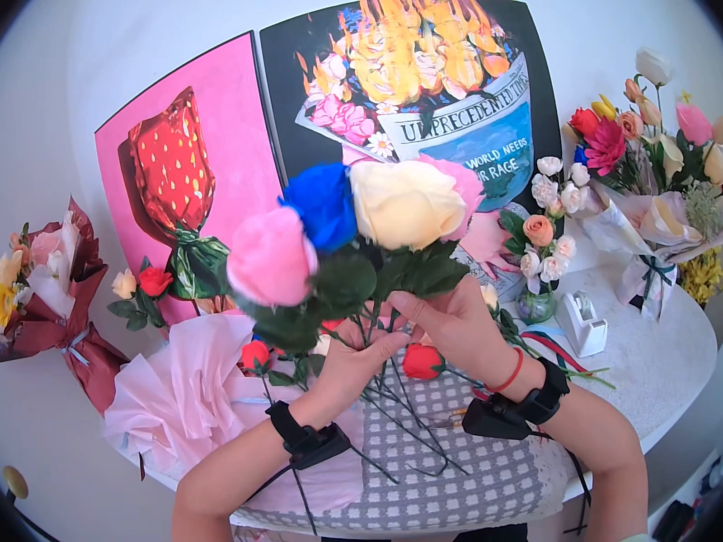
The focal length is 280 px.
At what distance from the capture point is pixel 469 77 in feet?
1.037

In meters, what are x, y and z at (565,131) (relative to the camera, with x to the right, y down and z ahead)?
(0.363, -0.246, 0.348)

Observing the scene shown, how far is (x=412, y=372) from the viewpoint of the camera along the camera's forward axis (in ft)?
1.187

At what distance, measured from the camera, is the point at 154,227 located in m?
0.446

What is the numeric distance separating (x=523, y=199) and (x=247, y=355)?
51.6 centimetres

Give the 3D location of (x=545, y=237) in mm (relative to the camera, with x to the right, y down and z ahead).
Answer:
(252, -45, 318)

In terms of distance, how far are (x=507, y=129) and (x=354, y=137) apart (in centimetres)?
23.7

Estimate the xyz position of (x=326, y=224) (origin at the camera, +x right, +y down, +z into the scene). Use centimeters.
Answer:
(-1.9, -2.5, 14.8)

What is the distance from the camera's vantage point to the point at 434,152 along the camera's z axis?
1.234 feet

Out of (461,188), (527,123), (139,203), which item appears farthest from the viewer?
(139,203)

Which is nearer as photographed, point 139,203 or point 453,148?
point 453,148

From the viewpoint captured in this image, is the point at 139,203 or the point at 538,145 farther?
the point at 139,203

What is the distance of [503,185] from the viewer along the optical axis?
15.07 inches

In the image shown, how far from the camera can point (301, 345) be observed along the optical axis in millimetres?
206

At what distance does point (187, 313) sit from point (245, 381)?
24.6 cm

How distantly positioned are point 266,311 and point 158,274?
1.356 ft

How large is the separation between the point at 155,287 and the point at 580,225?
2.545 feet

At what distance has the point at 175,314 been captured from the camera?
0.523m

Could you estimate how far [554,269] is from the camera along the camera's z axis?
0.333 meters

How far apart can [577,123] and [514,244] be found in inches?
9.30

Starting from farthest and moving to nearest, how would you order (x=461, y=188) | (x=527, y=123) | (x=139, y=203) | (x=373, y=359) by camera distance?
(x=139, y=203), (x=527, y=123), (x=373, y=359), (x=461, y=188)

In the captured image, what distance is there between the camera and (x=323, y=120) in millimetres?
369
